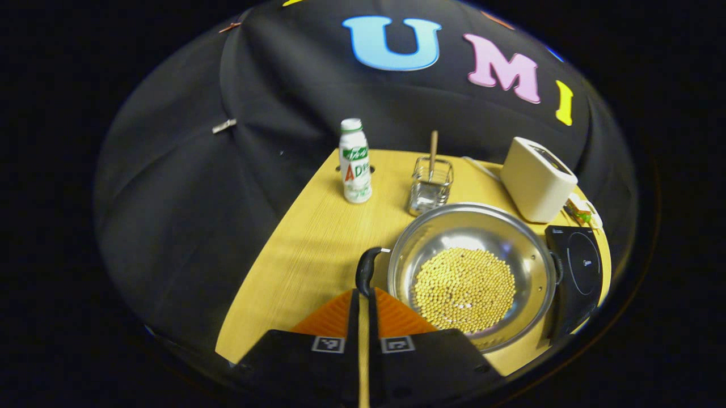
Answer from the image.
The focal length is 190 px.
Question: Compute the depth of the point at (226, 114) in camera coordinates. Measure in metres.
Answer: roughly 0.449 m

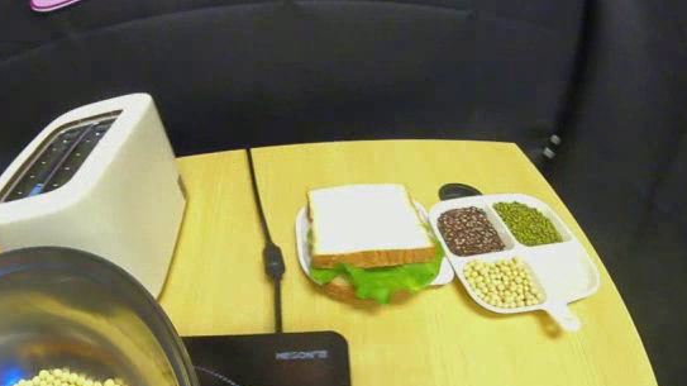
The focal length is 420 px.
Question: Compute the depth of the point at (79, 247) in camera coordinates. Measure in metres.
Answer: roughly 0.258 m

